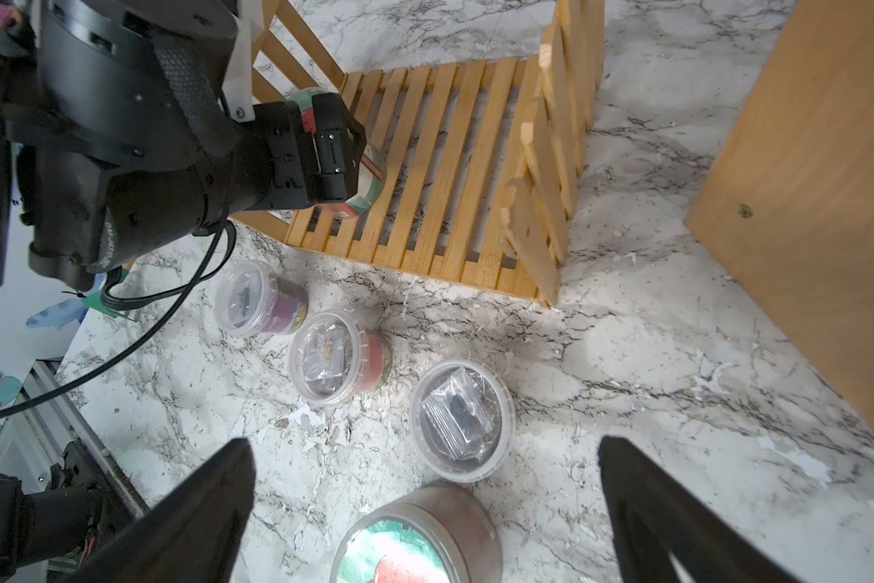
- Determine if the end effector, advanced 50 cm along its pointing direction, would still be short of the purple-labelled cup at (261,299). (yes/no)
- No.
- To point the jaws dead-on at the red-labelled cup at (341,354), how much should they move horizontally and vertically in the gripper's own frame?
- Left 6.2 cm, then down 10.6 cm.
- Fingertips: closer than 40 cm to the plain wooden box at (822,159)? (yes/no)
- Yes.
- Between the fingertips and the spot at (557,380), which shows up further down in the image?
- The fingertips.
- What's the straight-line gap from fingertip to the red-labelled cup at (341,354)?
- 20.4 cm.
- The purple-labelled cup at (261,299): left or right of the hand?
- Left.
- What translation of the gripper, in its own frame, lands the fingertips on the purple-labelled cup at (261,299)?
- Left 14.5 cm, then down 9.4 cm, then forward 21.8 cm.
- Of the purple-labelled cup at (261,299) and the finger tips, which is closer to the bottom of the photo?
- The finger tips.
